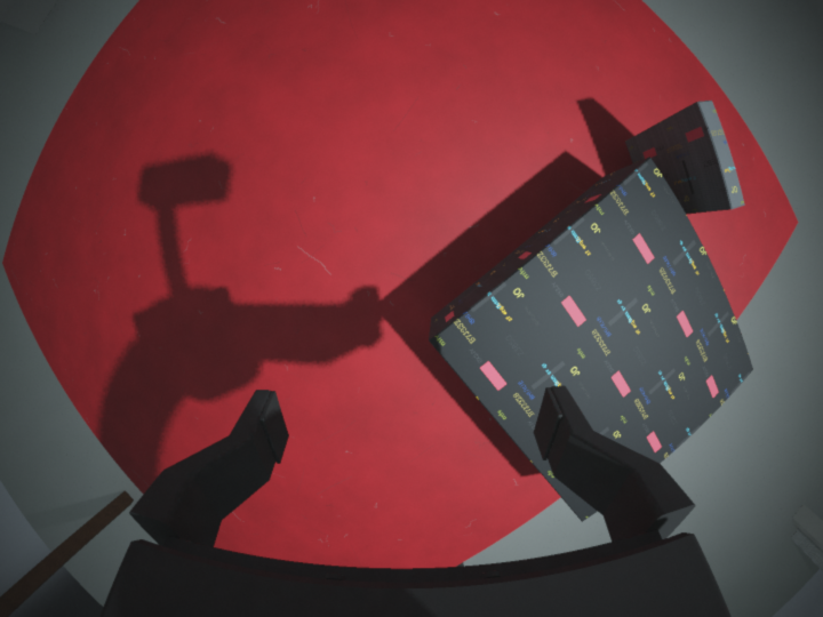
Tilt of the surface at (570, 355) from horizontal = 0 degrees
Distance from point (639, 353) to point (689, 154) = 13.3 cm
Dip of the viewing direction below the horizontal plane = 80 degrees
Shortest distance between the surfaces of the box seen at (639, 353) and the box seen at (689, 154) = 1.5 cm
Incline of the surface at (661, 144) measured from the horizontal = 90 degrees
